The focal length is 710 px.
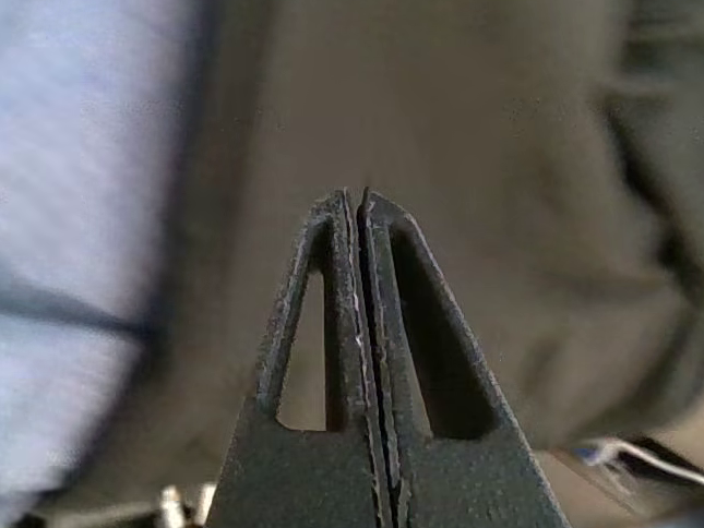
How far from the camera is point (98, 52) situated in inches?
7.22

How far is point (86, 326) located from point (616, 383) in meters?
0.387

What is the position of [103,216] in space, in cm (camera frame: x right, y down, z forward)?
(-7.4, -1.4, 20.4)

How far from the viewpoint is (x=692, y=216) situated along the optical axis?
30.8 cm

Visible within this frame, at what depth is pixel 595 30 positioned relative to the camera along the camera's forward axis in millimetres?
240

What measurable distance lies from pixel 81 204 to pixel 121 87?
0.117 feet

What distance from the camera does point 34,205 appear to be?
0.190 meters

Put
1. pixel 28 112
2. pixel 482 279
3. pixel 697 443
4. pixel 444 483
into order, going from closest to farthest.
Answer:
pixel 444 483, pixel 28 112, pixel 482 279, pixel 697 443

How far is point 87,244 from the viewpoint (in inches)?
8.09

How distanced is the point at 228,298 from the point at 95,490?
104 mm

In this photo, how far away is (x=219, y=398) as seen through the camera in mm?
234

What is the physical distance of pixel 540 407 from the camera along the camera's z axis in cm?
44.6

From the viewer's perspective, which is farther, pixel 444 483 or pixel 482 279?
pixel 482 279

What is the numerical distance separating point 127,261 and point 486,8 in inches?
5.43

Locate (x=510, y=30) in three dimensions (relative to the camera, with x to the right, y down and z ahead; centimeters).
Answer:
(5.1, -7.6, 23.2)

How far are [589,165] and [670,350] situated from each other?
0.973 feet

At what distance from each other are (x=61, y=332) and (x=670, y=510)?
161.1 centimetres

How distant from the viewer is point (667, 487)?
1.587 metres

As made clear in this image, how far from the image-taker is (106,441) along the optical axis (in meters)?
0.250

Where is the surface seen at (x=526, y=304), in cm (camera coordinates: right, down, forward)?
(7.8, 1.8, 32.8)

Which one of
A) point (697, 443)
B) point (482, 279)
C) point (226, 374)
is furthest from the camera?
point (697, 443)

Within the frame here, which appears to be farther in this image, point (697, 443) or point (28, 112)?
point (697, 443)
